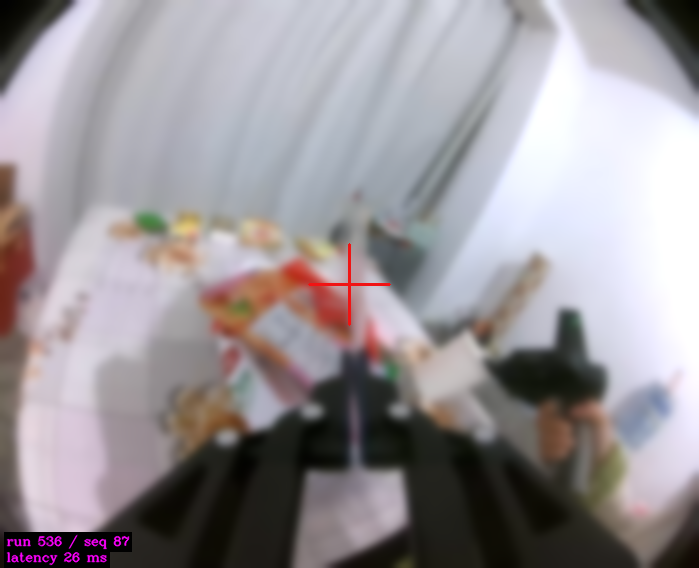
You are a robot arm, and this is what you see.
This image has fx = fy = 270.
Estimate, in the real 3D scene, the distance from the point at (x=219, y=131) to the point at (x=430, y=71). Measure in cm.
113.0 centimeters
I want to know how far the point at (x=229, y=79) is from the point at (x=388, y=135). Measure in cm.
78.9 centimeters
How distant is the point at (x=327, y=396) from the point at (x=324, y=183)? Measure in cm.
121.8 centimeters
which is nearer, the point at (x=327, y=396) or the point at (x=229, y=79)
the point at (x=327, y=396)
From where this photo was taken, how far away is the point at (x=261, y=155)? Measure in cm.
96.6 centimeters
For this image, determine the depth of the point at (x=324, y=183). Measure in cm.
117.0 centimeters
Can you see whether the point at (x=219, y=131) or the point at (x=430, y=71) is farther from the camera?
the point at (x=430, y=71)
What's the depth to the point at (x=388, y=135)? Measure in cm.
114.9 centimeters
